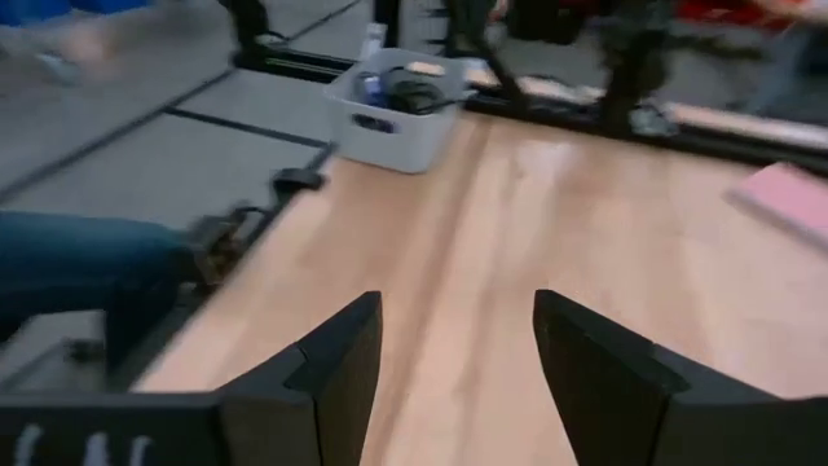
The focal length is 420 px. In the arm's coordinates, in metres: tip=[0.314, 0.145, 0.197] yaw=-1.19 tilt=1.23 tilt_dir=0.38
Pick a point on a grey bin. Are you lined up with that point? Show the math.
Grey bin: pixel (393, 115)
Spot straight below the gripper: below the picture
Error right in the picture ≈ -0.033 m
Error up in the picture ≈ 0.367 m
Picture right, in the arm's axes = (cos(yaw), sin(yaw)) = (cos(-1.19), sin(-1.19)) = (0.372, -0.928)
Picture up, in the arm's axes = (-sin(yaw), cos(yaw)) = (0.928, 0.372)
Move = error right · picture right + error up · picture up = -0.033 · (0.372, -0.928) + 0.367 · (0.928, 0.372) = (0.328, 0.167) m
New position = tip + move = (0.314, 0.145) + (0.328, 0.167) = (0.642, 0.312) m
Distance to move = √(0.328² + 0.167²) = 0.368 m
Lined up (within 0.02 m)? 0.368 ≥ 0.02, so no
